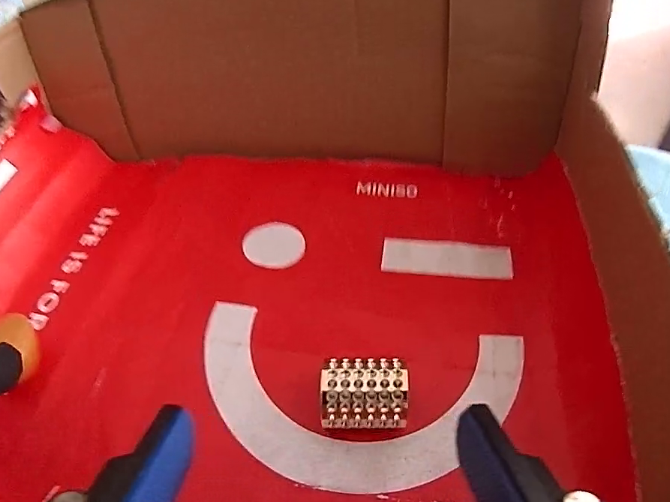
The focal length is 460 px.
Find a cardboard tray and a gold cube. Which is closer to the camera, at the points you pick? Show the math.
Cardboard tray: at (461, 58), depth ≈ 21.0 cm
Gold cube: at (361, 393), depth ≈ 15.4 cm
Comparison: 15.4 < 21.0
Closer to the camera: gold cube
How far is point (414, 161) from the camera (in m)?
0.268
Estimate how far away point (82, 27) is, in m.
0.230
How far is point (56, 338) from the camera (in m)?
0.205
